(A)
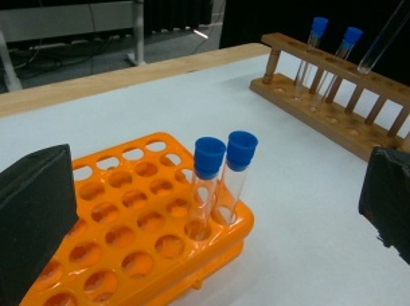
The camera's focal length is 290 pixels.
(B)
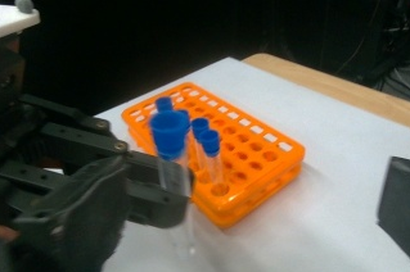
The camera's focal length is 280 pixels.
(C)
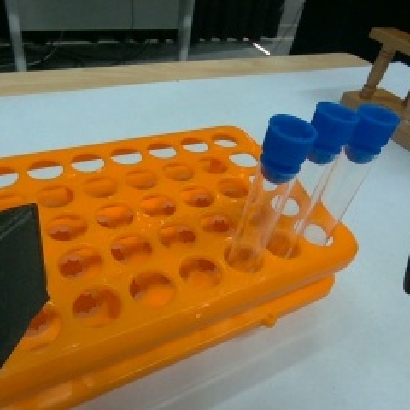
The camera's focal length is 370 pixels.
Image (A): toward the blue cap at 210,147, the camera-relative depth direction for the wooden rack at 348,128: closer
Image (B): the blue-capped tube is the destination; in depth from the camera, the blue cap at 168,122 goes farther
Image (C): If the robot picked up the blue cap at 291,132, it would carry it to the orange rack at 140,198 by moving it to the left in the frame.
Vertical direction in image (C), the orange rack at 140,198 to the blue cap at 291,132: up.
